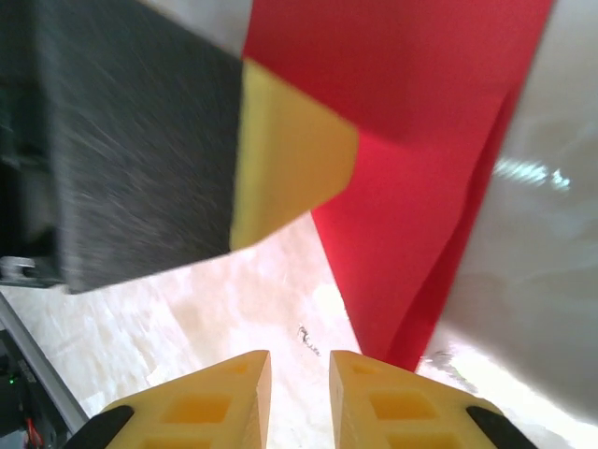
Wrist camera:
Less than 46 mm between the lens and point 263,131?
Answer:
no
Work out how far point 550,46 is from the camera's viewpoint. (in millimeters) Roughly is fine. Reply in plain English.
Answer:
Along the camera's viewing axis, point 550,46 is 82 mm out.
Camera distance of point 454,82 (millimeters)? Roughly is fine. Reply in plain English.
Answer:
Point 454,82 sits 95 mm from the camera.
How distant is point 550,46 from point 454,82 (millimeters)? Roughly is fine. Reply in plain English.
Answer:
distance from point 454,82 to point 550,46 is roughly 21 mm
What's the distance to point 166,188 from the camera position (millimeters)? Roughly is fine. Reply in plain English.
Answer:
Point 166,188 appears at a camera distance of 57 mm.
